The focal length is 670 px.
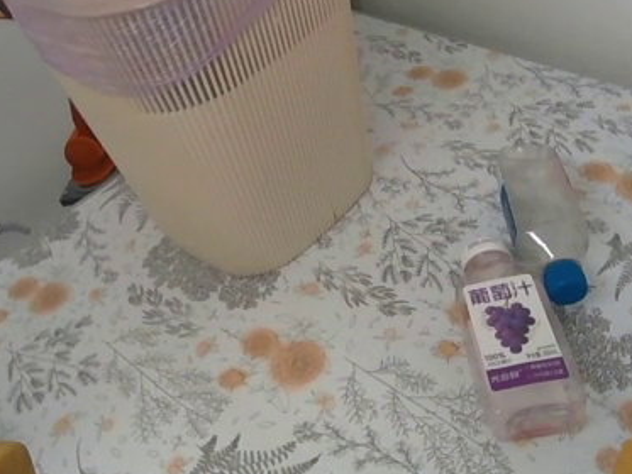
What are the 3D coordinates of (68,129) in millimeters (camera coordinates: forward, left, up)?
(807, 299, 130)

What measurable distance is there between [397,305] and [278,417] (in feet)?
0.443

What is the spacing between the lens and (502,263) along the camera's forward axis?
1.699ft

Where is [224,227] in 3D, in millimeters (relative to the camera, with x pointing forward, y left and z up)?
(581, 79, 8)

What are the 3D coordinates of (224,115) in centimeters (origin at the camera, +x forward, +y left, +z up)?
(49.2, 6.7, 8.9)

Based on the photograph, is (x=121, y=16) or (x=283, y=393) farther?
(x=283, y=393)

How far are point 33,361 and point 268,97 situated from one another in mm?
332

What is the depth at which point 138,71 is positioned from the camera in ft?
1.499

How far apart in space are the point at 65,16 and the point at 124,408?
1.015 ft

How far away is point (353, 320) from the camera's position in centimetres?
56.1

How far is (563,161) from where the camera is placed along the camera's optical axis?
0.636m

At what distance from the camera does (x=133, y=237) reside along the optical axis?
703mm

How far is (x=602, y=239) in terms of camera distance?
56.0 centimetres

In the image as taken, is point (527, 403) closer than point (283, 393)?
Yes

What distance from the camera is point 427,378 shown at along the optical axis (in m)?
0.507

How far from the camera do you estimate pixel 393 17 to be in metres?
0.968

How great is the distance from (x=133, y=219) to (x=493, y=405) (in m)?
0.445

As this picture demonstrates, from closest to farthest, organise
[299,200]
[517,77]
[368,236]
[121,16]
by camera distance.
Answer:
[121,16] < [299,200] < [368,236] < [517,77]

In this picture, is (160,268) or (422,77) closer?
(160,268)

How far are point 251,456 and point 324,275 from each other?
17.7 centimetres

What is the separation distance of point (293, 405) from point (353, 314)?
9.5cm

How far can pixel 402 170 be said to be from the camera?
0.679 m

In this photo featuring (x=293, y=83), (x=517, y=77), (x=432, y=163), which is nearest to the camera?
(x=293, y=83)
